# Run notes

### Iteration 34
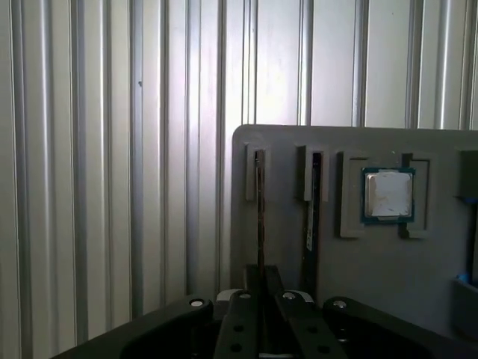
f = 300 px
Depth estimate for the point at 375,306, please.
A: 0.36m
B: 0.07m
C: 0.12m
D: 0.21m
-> D
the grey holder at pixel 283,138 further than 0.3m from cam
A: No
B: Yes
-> A
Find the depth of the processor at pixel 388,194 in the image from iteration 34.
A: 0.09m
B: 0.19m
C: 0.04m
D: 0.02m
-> B

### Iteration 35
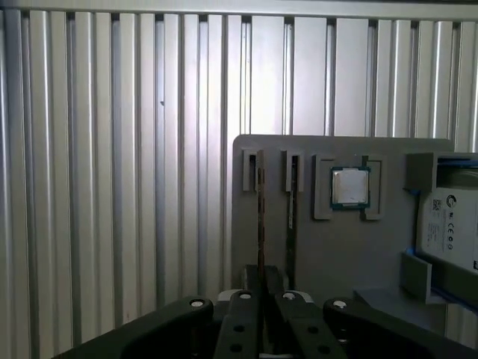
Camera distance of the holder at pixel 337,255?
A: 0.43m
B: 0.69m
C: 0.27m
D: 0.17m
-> C
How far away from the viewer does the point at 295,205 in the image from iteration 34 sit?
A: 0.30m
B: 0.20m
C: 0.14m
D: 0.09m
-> B
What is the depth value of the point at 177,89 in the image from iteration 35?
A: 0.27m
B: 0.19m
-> A

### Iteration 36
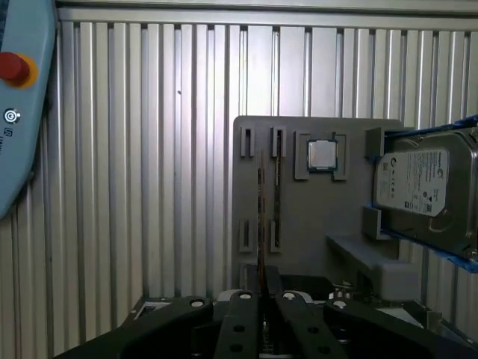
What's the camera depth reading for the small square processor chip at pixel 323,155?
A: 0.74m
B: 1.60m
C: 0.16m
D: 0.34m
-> D
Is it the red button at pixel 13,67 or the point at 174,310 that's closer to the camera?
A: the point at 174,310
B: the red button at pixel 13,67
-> A
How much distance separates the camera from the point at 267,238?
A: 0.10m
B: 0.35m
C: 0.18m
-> B
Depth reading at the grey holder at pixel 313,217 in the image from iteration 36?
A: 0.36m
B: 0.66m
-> A
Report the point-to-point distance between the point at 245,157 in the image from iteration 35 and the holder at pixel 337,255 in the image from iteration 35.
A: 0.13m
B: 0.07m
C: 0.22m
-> A
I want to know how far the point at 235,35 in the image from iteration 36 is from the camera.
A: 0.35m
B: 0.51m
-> A
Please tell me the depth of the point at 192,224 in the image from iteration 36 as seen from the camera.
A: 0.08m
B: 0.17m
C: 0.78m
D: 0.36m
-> D
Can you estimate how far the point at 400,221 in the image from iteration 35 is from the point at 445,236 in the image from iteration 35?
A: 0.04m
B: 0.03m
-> A
